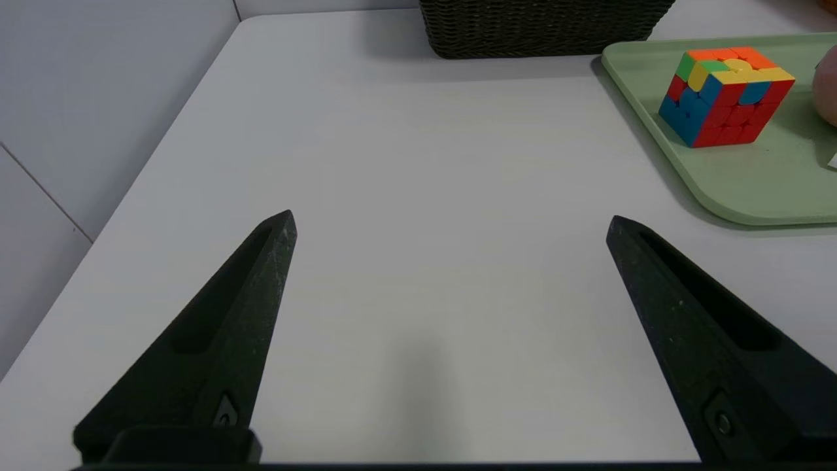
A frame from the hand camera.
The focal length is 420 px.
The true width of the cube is 8.0 cm.
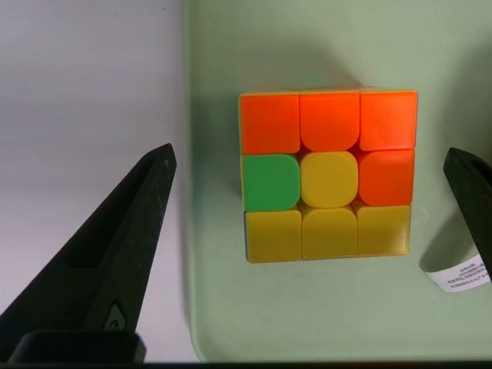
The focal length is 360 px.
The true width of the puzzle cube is 5.6 cm.
